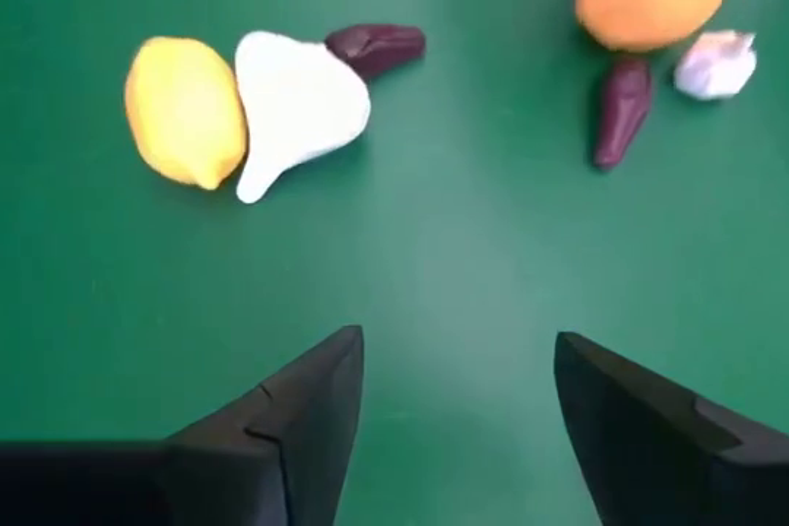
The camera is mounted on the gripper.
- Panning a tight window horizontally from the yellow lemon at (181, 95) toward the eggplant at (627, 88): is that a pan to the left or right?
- Right
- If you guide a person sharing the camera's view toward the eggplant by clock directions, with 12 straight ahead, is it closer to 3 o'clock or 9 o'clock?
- 3 o'clock
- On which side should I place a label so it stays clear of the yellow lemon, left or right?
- Right
